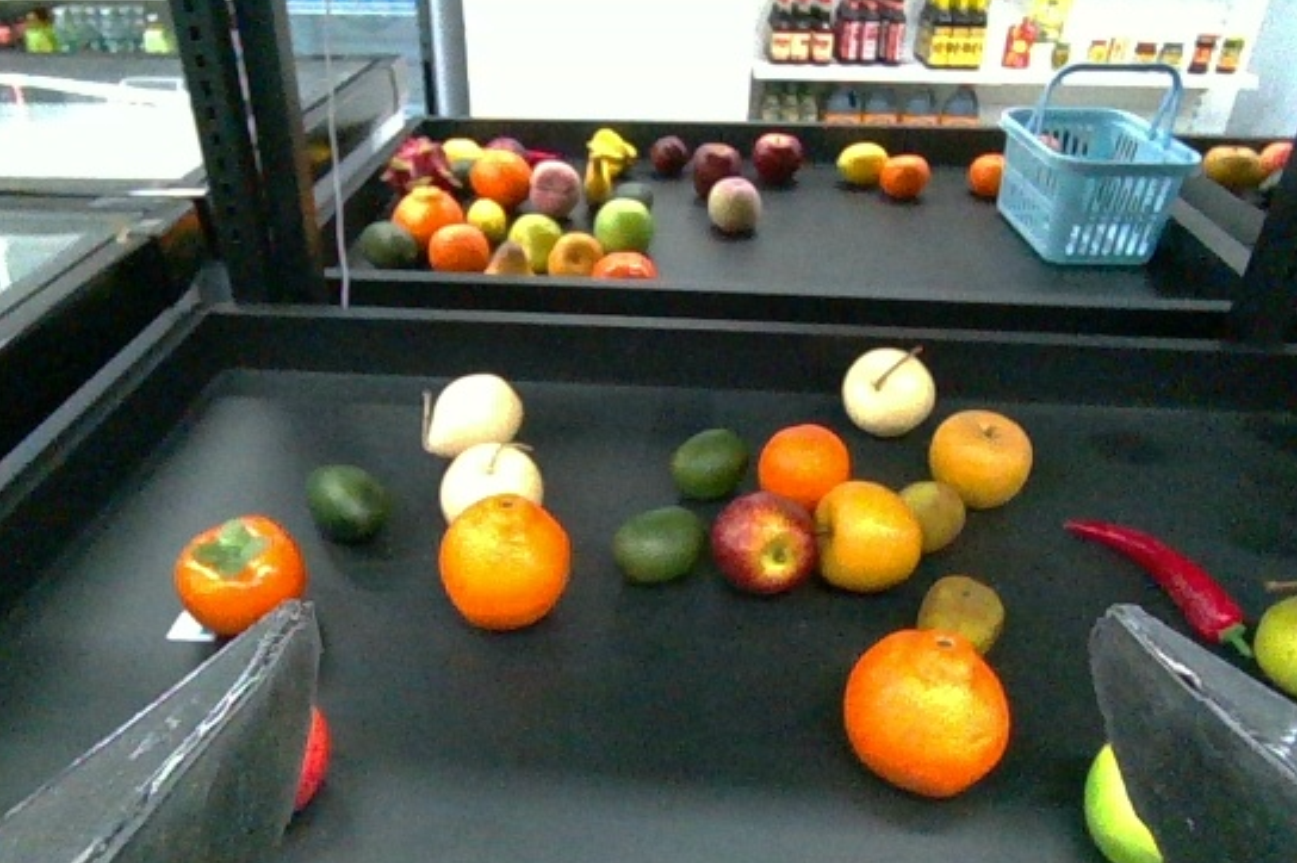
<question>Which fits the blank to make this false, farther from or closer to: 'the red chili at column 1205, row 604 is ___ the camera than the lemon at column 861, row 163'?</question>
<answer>Farther from</answer>
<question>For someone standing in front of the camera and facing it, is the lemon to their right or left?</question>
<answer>Left</answer>
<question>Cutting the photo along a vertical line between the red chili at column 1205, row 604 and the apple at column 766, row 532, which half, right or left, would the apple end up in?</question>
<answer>Left</answer>
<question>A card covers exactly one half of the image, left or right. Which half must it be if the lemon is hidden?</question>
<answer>Right</answer>
